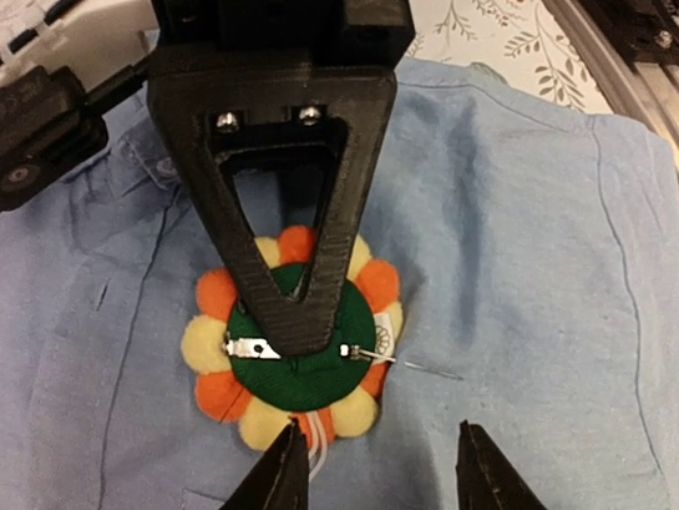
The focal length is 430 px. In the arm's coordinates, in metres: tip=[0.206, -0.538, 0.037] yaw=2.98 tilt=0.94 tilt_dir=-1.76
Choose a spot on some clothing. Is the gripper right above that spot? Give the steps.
Clothing: pixel (526, 217)
Where the gripper would land: (381, 441)
Offset right in the picture ≈ 0.055 m
Offset up in the picture ≈ 0.078 m
Picture right, in the arm's axes = (cos(yaw), sin(yaw)) = (cos(2.98), sin(2.98)) = (-0.987, 0.161)
Picture up, in the arm's axes = (-sin(yaw), cos(yaw)) = (-0.161, -0.987)
Move = offset right × picture right + offset up × picture up = 0.055 × (-0.987, 0.161) + 0.078 × (-0.161, -0.987) = (-0.067, -0.068) m
Target = tip + move = (0.206, -0.538) + (-0.067, -0.068) = (0.139, -0.606) m
Length of the move = √((-0.067)² + (-0.068)²) = 0.095 m
Lined up (within 0.02 m)? 0.095 ≥ 0.02, so no
